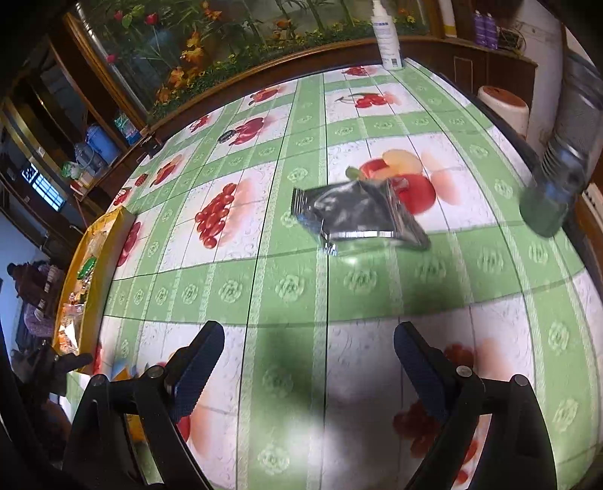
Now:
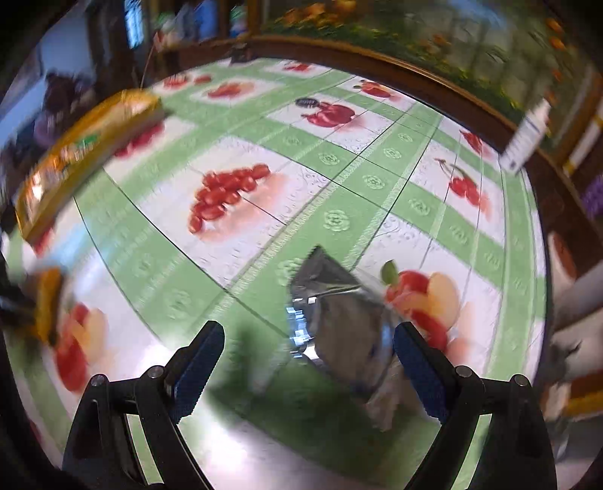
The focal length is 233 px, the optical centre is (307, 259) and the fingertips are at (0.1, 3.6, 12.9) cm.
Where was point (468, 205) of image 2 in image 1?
[378, 107]
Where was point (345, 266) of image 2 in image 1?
[322, 186]
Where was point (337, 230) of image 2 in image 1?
[302, 177]
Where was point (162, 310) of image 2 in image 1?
[222, 303]
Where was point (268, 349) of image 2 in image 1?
[311, 264]
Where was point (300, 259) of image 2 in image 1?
[291, 206]
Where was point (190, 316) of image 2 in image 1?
[244, 290]
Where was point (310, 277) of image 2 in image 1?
[304, 202]
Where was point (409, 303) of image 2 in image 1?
[380, 177]
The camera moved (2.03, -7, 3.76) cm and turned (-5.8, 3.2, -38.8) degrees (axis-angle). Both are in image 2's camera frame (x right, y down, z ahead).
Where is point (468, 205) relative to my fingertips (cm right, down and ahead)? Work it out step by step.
Match in image 1: (378, 107)
Lens distortion: too large to triangulate
Depth by eye: about 21.5 cm
Right of the camera: about 18.4 cm
Down from the camera: about -6.2 cm
Offset = (right, down, depth) - fingertips = (18.4, -6.2, 21.5) - (0.1, 3.6, 12.9) = (18.3, -9.8, 8.6) cm
If I closed now, would that point be between the fingertips? no
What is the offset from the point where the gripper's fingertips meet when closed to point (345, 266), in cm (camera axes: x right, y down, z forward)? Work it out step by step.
Match in image 1: (322, 186)
Lens distortion: small
Corrected for the turn = (322, 186) rotated by (5.8, -3.2, 38.8) degrees = (362, 184)
Shift in y = 184 - 266 = -82 px
Pixels from centre = 184 - 259 = -75 px
Depth = (focal length * move down - pixels from centre * move ahead) / shift = (233 * (-7) - (-75) * 3.76) / (-82) = (-1631 - (-282)) / (-82) = -1349 / (-82) = 16.5 cm
Right of the camera = (x - centre x) * depth / focal length = (345 - 307) * 16.5 / 233 = 2.7 cm
Down from the camera = (y - centre y) * depth / focal length = (266 - 259) * 16.5 / 233 = 0.5 cm
Offset = (right, down, depth) - fingertips = (2.7, 0.5, 16.5) - (0.1, 3.6, 12.9) = (2.6, -3.1, 3.6) cm
If I closed now, would that point be between the fingertips? no
